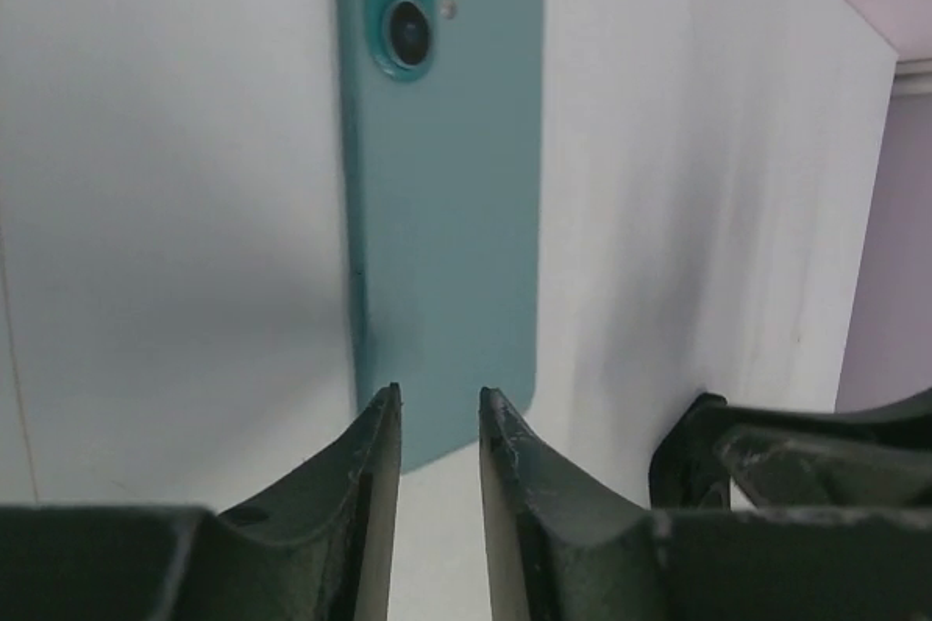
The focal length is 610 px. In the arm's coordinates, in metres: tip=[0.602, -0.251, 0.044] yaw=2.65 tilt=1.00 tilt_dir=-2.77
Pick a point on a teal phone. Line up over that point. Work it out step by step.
Teal phone: pixel (437, 25)
Going straight down, the gripper lands at: (385, 384)
Offset right in the image ≈ 0.018 m
Offset up in the image ≈ 0.092 m
Image right, in the arm's axes = (cos(yaw), sin(yaw)) = (cos(2.65), sin(2.65)) = (-0.882, 0.472)
Image up, in the arm's axes = (-sin(yaw), cos(yaw)) = (-0.472, -0.882)
Move = offset right × image right + offset up × image up = 0.018 × (-0.882, 0.472) + 0.092 × (-0.472, -0.882) = (-0.059, -0.073) m
Goal = tip + move = (0.602, -0.251) + (-0.059, -0.073) = (0.543, -0.324) m
Length of the move = √((-0.059)² + (-0.073)²) = 0.094 m
Lined up before moving (within 0.02 m)? 0.094 ≥ 0.02, so no
